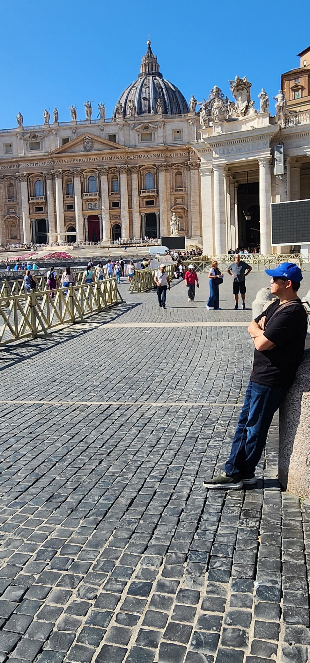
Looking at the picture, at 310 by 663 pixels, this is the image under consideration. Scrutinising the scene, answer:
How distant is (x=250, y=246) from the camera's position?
52.8 metres

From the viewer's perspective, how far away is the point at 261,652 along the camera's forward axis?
8.55 ft

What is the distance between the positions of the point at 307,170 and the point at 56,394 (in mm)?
38422

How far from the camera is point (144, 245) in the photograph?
6160cm

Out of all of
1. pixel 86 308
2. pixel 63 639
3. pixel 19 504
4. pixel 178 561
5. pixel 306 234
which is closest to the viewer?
pixel 63 639

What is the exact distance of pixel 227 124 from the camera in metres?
38.3

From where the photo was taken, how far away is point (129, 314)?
57.3ft

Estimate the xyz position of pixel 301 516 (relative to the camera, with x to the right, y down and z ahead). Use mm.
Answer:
(993, 1243, 3852)

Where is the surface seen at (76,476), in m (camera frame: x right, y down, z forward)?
(-0.67, 1.21, 4.73)

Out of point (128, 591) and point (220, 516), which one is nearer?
point (128, 591)

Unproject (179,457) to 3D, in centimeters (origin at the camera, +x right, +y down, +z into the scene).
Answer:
(22, 112, 509)

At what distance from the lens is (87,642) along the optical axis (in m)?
2.73

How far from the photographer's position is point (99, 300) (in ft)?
61.5

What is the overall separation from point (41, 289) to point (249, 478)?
21614mm

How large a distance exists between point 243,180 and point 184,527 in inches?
1785

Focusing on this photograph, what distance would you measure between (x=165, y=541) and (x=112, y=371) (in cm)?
545

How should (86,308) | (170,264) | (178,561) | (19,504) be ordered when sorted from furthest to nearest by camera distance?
1. (170,264)
2. (86,308)
3. (19,504)
4. (178,561)

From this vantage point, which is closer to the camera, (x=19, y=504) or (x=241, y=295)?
(x=19, y=504)

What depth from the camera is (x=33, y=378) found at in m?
8.76

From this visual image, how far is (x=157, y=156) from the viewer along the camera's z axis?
7784 cm

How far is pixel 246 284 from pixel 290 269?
2144cm

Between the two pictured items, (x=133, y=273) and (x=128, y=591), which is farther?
(x=133, y=273)

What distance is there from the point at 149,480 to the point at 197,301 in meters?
16.2
